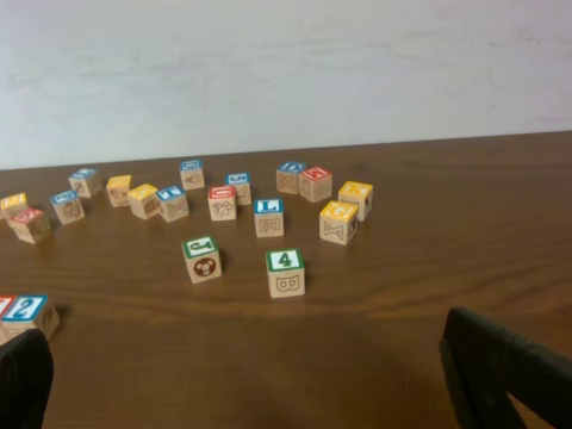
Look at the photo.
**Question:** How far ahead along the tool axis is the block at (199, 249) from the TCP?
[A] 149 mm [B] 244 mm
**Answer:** [B]

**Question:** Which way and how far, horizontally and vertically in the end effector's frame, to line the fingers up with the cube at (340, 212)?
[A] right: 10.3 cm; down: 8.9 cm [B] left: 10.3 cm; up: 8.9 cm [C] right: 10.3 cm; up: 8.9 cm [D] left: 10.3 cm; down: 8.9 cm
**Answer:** [A]

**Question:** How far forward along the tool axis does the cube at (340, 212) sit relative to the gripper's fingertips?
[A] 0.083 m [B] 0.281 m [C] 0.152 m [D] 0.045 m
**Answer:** [B]

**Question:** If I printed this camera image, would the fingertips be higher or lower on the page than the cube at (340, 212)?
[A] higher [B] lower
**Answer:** [B]

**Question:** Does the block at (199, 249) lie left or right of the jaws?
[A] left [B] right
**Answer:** [A]

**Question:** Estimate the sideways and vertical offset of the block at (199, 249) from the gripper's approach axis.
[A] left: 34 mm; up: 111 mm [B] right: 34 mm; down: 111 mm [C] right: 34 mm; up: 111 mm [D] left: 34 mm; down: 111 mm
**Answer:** [D]

